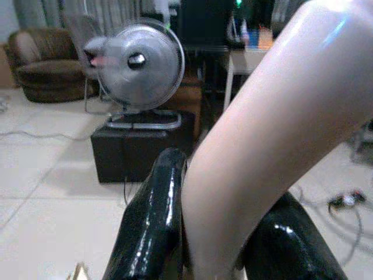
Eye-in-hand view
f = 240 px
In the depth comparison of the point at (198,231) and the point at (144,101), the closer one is the point at (198,231).
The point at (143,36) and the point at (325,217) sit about 114.2 cm from each other.
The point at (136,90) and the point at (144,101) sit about 6.0 cm from each other.
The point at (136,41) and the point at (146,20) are 10.6 cm apart.
